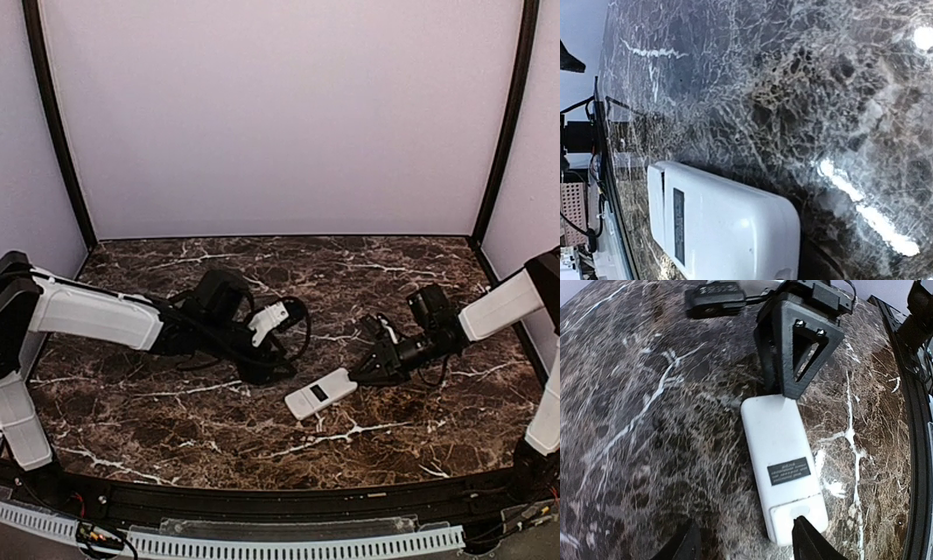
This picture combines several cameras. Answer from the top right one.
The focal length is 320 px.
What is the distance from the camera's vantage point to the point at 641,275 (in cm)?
30.7

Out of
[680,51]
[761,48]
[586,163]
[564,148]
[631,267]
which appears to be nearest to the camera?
[761,48]

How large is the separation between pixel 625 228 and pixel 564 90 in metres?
0.506

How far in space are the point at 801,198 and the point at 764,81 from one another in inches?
1.87

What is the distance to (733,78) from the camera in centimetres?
14.4

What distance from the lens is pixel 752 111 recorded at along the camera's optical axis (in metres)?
0.130

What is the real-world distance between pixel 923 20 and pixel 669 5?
8.06 inches

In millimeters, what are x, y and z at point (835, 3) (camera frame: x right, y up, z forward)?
(28, 43, 91)

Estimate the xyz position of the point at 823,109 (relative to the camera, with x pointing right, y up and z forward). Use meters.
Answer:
(0.024, 0.009, 0.097)

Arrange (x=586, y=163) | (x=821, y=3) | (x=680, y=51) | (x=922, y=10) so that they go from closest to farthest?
(x=922, y=10)
(x=821, y=3)
(x=680, y=51)
(x=586, y=163)

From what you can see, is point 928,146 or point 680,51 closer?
point 928,146

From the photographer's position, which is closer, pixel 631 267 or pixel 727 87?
pixel 727 87

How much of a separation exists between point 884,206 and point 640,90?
0.891ft

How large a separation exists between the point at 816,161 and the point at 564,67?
0.416ft

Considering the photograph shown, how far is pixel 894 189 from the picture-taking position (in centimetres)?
7.5

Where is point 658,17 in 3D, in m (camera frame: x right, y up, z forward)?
(-0.075, 0.105, 0.253)

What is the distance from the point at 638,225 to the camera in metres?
0.306

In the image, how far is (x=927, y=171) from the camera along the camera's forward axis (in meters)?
0.067

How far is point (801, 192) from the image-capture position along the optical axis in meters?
0.105

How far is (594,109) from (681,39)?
51.3 centimetres

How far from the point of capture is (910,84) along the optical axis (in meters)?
0.071

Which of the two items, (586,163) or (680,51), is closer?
(680,51)

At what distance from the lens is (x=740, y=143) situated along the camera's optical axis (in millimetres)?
138
